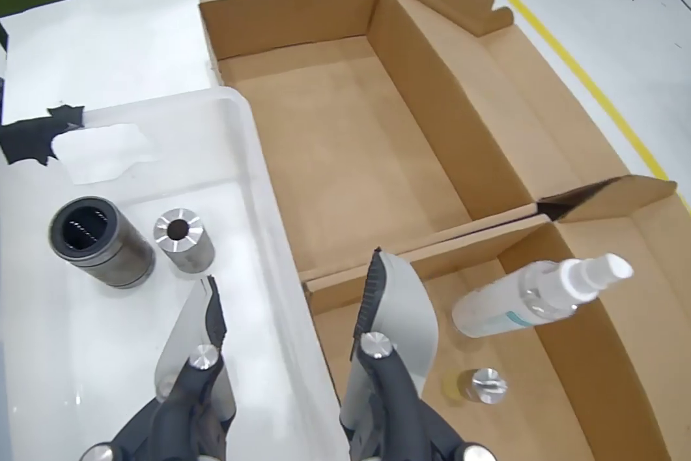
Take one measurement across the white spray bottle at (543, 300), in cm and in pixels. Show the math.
True size ≈ 4.0 cm
Opposite edges: (535, 262), (548, 322)
Apparent size = sqrt((548 - 535)^2 + (322 - 262)^2) = 61 px
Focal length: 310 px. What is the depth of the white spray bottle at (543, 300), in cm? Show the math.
Depth = focal length * true size / apparent size = 310 * 4.0 / 61 = 20.3 cm
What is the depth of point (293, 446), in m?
0.245
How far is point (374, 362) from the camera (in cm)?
8.4
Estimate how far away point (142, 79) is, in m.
0.359
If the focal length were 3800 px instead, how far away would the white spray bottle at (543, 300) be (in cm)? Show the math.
Depth = focal length * true size / apparent size = 3800 * 4.0 / 61 = 249.2 cm
